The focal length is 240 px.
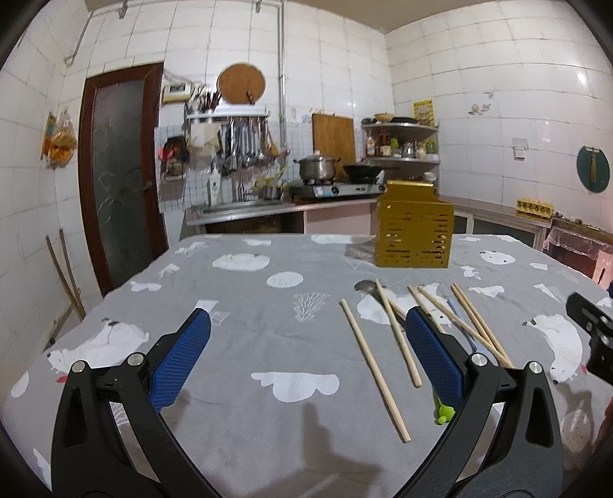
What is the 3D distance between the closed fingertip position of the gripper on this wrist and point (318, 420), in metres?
0.106

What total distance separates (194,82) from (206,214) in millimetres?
1041

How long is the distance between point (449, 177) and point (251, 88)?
6.077 feet

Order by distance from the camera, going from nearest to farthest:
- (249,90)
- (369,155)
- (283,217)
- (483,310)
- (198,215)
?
(483,310) → (198,215) → (283,217) → (249,90) → (369,155)

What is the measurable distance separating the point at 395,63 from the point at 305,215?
2213 mm

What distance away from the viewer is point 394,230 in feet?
1.387

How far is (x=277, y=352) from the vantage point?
9.05 inches

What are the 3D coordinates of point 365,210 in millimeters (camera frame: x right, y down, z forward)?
(398, -224, 1558)

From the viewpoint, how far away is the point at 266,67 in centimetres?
146.4

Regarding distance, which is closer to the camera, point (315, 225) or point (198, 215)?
point (198, 215)

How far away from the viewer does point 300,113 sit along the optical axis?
1.708 m

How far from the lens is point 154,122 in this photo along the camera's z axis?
1.210 meters

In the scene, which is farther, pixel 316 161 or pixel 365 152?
pixel 365 152

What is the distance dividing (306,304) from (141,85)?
6.048ft

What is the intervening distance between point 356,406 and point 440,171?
229.3 centimetres

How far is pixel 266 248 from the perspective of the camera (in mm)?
556

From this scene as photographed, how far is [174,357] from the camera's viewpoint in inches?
2.75

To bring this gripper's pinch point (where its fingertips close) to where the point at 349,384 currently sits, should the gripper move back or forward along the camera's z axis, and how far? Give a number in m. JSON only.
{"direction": "forward", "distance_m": 0.054}

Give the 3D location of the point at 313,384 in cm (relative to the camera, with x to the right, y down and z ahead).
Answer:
(0.7, 12.7, 18.7)

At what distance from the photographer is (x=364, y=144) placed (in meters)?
2.062

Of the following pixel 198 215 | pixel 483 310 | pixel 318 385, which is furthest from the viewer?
pixel 198 215

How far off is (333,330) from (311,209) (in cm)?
110.0

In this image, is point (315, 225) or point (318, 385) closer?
point (318, 385)

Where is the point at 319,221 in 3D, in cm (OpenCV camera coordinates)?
(7.8, -13.4, 138.5)

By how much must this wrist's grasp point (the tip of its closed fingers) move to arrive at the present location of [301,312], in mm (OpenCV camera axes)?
(-6, 55, 174)

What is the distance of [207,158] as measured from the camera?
4.815 ft

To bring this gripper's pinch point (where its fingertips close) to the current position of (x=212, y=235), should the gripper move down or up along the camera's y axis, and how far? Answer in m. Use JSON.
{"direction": "up", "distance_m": 0.059}
